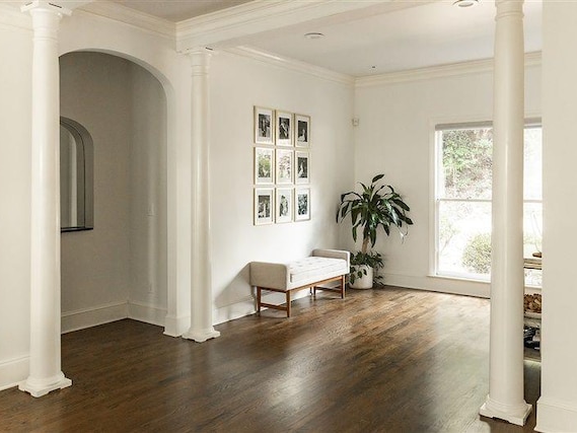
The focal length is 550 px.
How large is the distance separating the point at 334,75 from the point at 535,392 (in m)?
4.66

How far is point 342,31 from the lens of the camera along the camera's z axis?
5.19m

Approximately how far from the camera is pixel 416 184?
7130mm

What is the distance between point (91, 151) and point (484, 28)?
389 cm

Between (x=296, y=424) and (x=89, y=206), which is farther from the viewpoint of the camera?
(x=89, y=206)

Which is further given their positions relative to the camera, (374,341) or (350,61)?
(350,61)

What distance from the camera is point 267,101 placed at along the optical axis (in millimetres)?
5996

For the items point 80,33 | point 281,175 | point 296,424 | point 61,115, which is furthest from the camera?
point 281,175

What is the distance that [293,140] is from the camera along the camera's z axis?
6418 mm

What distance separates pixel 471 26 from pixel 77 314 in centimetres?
454

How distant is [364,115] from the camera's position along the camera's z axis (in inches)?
296

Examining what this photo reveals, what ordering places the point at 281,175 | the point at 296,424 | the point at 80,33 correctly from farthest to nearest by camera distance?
1. the point at 281,175
2. the point at 80,33
3. the point at 296,424

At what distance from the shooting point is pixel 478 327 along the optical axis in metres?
5.30

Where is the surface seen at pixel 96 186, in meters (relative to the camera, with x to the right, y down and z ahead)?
(-1.87, -0.30, 5.39)

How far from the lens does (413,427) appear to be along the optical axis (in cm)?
310

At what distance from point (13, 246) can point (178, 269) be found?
5.26 feet

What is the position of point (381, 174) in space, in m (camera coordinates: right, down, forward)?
(1.24, -0.55, 7.34)

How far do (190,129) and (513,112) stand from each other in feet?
9.55

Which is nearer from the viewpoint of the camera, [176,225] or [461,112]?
[176,225]

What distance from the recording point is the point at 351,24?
4.96 metres

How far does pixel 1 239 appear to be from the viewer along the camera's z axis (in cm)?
369

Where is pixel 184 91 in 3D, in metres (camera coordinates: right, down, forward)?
(-0.95, -1.13, 4.99)

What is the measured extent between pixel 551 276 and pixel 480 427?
94 centimetres
